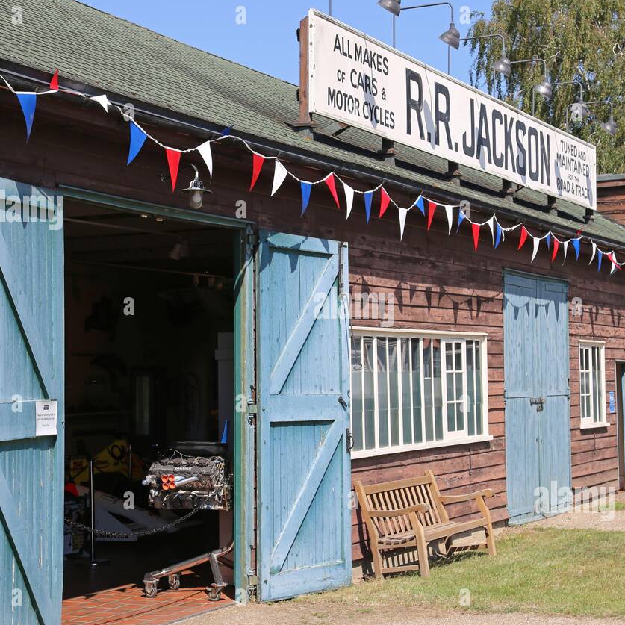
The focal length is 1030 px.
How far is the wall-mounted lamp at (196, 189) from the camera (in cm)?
773.0
